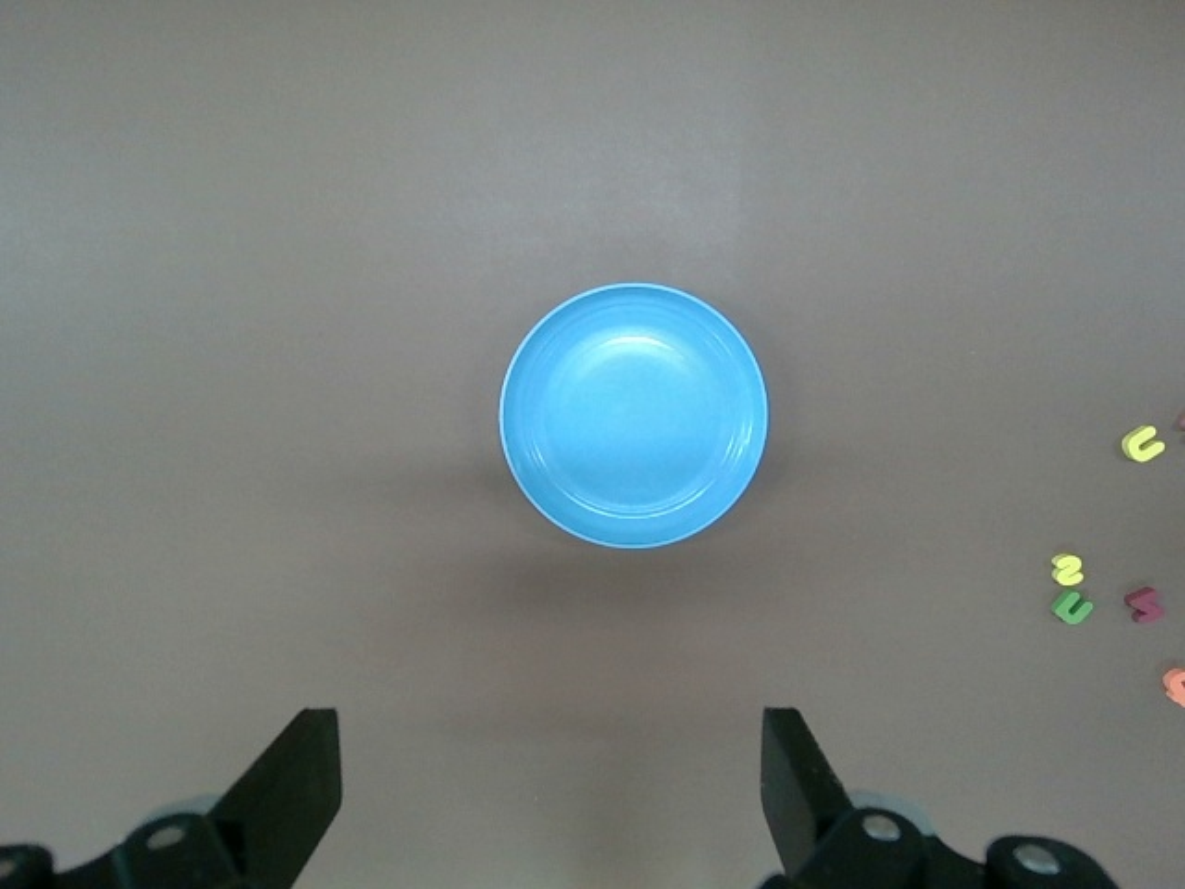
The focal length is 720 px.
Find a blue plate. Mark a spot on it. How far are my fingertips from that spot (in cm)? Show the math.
Where the fingertips would meet: pixel (553, 724), depth: about 16.4 cm
Blue plate: pixel (636, 417), depth: about 54.4 cm
Forward = object depth - fingertip depth = 54.4 - 16.4 = 38.0 cm
Right of the fingertips: about 3.9 cm
Down from the fingertips: about -8.9 cm
Distance = sqrt(forward^2 + right^2 + down^2) = sqrt(38.0^2 + 3.9^2 + (-8.9)^2) = 39.2 cm
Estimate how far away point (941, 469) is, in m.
0.56
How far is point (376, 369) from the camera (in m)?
0.55
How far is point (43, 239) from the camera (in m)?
0.53
